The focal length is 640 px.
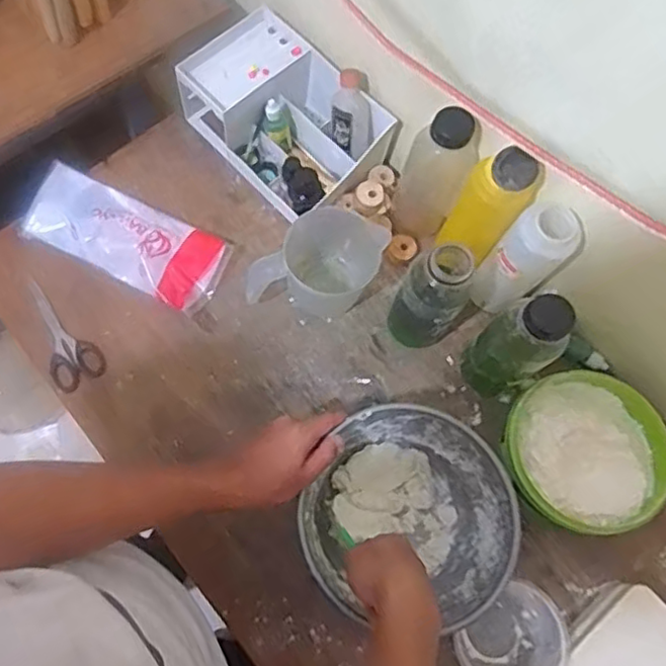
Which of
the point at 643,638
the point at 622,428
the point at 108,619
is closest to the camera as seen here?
the point at 108,619

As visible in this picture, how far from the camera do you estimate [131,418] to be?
708mm

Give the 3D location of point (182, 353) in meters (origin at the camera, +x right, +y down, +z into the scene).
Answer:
(-0.176, 0.023, 0.731)

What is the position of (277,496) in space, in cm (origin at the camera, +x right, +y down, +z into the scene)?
(-5.0, 14.2, 56.7)

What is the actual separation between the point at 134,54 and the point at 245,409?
1.485ft

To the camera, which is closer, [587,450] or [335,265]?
[587,450]

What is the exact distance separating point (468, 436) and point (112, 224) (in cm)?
45.8

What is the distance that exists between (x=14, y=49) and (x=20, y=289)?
0.295 metres

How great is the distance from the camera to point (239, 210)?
79.2 cm

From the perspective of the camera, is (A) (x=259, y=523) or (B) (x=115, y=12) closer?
(A) (x=259, y=523)

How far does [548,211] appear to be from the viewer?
0.624 metres

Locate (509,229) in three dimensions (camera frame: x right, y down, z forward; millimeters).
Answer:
(171, -103, 654)

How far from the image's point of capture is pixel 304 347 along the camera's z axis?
747 mm

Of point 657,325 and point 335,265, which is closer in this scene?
point 657,325

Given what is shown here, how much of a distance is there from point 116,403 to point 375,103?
455mm

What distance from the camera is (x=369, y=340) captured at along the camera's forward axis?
2.496 feet

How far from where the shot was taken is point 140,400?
71.4 cm

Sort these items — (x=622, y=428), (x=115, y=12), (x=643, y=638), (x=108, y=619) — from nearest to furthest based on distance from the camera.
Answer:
(x=108, y=619) → (x=643, y=638) → (x=622, y=428) → (x=115, y=12)

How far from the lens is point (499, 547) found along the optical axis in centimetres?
62.9

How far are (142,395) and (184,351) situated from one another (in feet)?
0.225

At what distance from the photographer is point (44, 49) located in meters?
0.737

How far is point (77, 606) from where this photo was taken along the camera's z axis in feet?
1.280

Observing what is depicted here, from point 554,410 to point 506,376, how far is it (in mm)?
68
